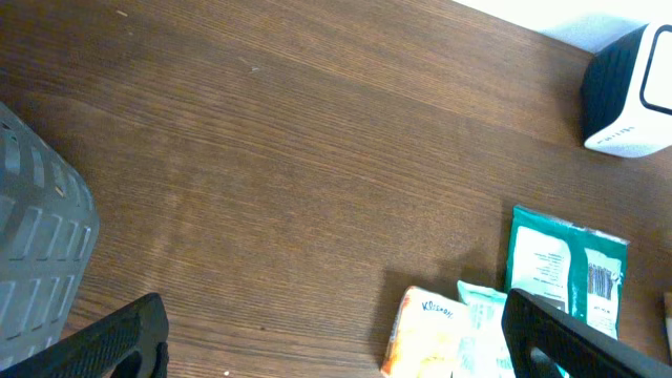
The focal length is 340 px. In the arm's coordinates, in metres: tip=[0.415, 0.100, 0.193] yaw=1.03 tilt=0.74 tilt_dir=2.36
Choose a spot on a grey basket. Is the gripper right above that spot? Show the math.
Grey basket: pixel (49, 222)
Spot straight below the gripper: (283, 290)
Error right in the picture ≈ -0.137 m
Error up in the picture ≈ 0.037 m
Picture right, in the arm's axes = (cos(yaw), sin(yaw)) = (cos(1.03), sin(1.03)) = (0.515, 0.857)
Picture up, in the arm's axes = (-sin(yaw), cos(yaw)) = (-0.857, 0.515)
Move = error right × picture right + error up × picture up = -0.137 × (0.515, 0.857) + 0.037 × (-0.857, 0.515) = (-0.102, -0.098) m
Target = tip + move = (0.415, 0.100) + (-0.102, -0.098) = (0.313, 0.002) m
Distance to move = √((-0.102)² + (-0.098)²) = 0.141 m
Lined up (within 0.02 m)? 0.141 ≥ 0.02, so no
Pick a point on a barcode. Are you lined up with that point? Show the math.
Barcode: pixel (601, 282)
Spot straight below the gripper: (283, 290)
Error right in the picture ≈ 0.317 m
Error up in the picture ≈ 0.008 m
Picture right, in the arm's axes = (cos(yaw), sin(yaw)) = (cos(1.03), sin(1.03)) = (0.515, 0.857)
Picture up, in the arm's axes = (-sin(yaw), cos(yaw)) = (-0.857, 0.515)
Move = error right × picture right + error up × picture up = 0.317 × (0.515, 0.857) + 0.008 × (-0.857, 0.515) = (0.156, 0.276) m
Target = tip + move = (0.415, 0.100) + (0.156, 0.276) = (0.571, 0.376) m
Distance to move = √(0.156² + 0.276²) = 0.317 m
Lined up (within 0.02 m)? 0.317 ≥ 0.02, so no
